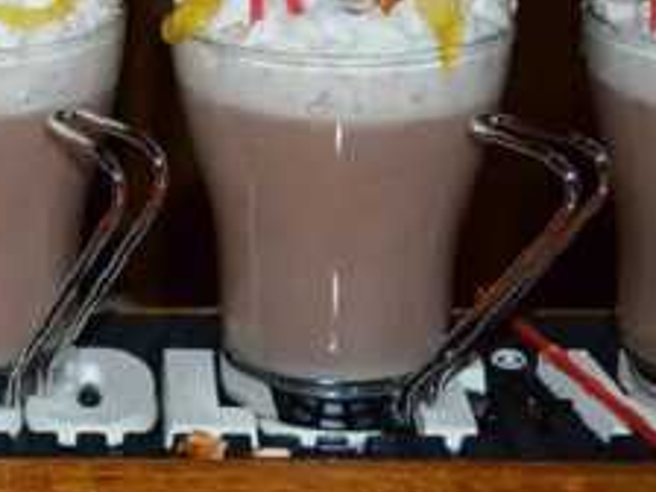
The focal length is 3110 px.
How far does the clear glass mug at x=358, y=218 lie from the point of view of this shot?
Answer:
31.1 inches
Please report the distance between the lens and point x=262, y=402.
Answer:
31.3 inches
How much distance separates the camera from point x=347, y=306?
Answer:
31.3 inches
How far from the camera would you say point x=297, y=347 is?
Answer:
31.4 inches
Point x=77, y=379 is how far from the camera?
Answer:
31.8 inches
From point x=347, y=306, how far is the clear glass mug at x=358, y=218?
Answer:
0.9 inches
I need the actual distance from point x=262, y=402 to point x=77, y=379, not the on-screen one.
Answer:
1.9 inches
